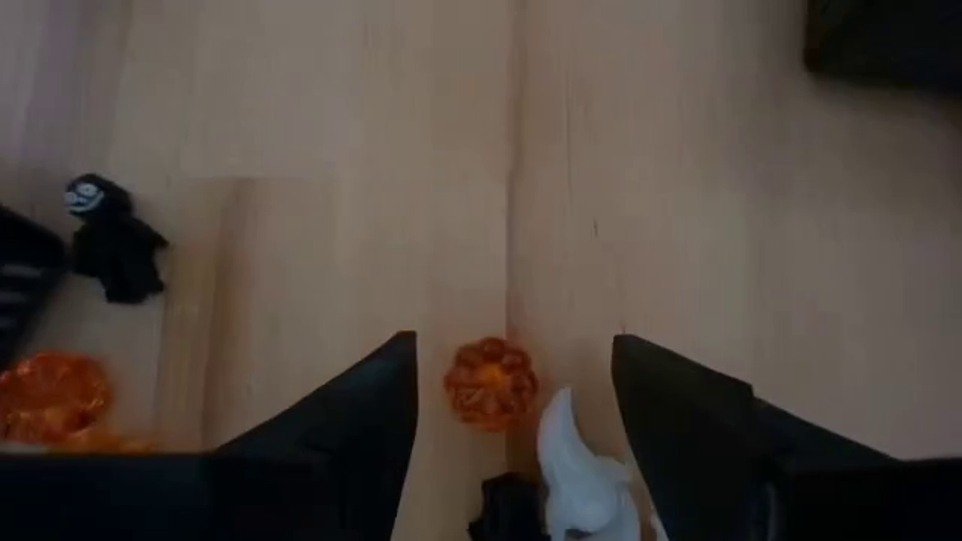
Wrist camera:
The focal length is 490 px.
fingertips → the white ghost near (579, 474):
33 millimeters
shift to point the jaws at the orange pumpkin near (492, 382):
left by 8 millimeters, down by 12 millimeters
TCP approach offset of the orange pumpkin near (492, 382):
10 millimeters
